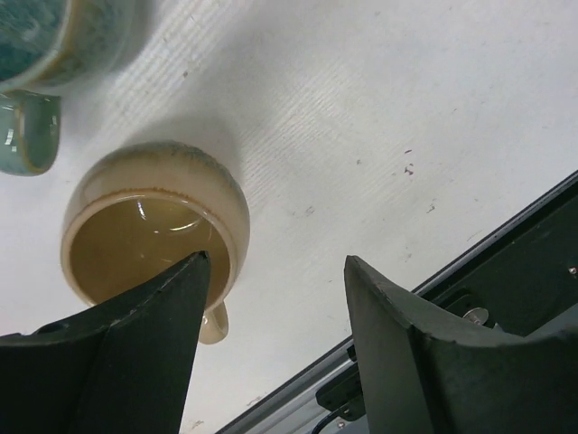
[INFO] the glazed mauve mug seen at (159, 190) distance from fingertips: 2.5 inches
